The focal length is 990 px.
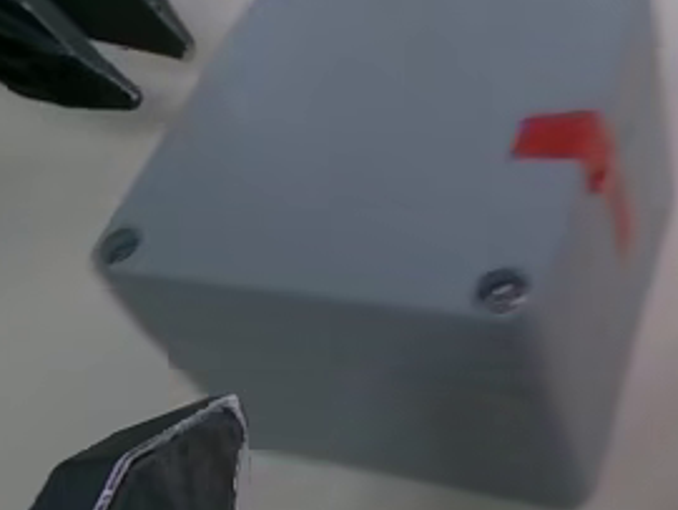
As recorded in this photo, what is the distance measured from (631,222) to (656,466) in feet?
0.134

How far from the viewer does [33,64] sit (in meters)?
0.248

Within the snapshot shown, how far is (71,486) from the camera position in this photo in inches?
3.12

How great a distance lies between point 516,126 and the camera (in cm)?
14.2

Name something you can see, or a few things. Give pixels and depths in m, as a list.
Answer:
- lid [387,157]: 0.145 m

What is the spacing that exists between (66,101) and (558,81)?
0.145m

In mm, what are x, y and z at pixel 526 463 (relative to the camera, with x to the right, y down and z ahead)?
(29, 33, 150)

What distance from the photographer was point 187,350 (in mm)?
158

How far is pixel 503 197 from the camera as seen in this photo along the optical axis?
13.4 cm

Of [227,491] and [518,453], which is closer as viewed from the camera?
[227,491]

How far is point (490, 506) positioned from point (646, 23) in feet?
0.276

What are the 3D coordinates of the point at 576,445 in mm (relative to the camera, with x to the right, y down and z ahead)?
(36, 29, 145)

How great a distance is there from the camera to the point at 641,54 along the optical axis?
0.521 ft

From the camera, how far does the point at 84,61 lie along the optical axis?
0.247m

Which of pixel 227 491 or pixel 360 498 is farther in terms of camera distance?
pixel 360 498

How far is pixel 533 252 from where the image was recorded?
0.414ft

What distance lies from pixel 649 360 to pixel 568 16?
0.200ft
